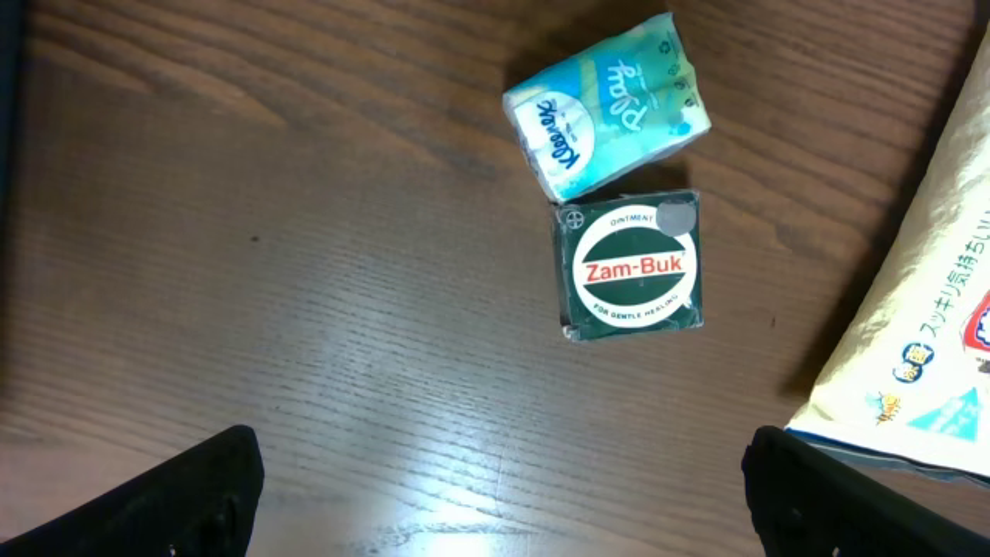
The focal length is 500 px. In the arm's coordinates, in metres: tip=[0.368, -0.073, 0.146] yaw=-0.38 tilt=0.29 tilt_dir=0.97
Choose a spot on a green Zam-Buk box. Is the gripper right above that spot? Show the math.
Green Zam-Buk box: at (627, 248)
Where the gripper would land: (477, 293)
Offset right in the image ≈ 0.065 m
Offset up in the image ≈ 0.025 m
Image right, in the arm's axes = (cos(yaw), sin(yaw)) = (cos(-0.38), sin(-0.38)) = (0.929, -0.371)
Image up, in the arm's axes = (-sin(yaw), cos(yaw)) = (0.371, 0.929)
Move = offset right · image right + offset up · image up = 0.065 · (0.929, -0.371) + 0.025 · (0.371, 0.929) = (0.070, -0.001) m
Goal = tip + move = (0.368, -0.073) + (0.070, -0.001) = (0.438, -0.074) m
Distance to move = √(0.070² + (-0.001)²) = 0.070 m
Lined up (within 0.02 m)? 0.070 ≥ 0.02, so no
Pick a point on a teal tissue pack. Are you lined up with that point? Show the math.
Teal tissue pack: at (607, 110)
Where the gripper would land: (477, 293)
Offset right in the image ≈ 0.051 m
Offset up in the image ≈ 0.082 m
Image right, in the arm's axes = (cos(yaw), sin(yaw)) = (cos(-0.38), sin(-0.38)) = (0.929, -0.371)
Image up, in the arm's axes = (-sin(yaw), cos(yaw)) = (0.371, 0.929)
Move = offset right · image right + offset up · image up = 0.051 · (0.929, -0.371) + 0.082 · (0.371, 0.929) = (0.078, 0.057) m
Goal = tip + move = (0.368, -0.073) + (0.078, 0.057) = (0.446, -0.016) m
Distance to move = √(0.078² + 0.057²) = 0.097 m
Lined up (within 0.02 m)? 0.097 ≥ 0.02, so no
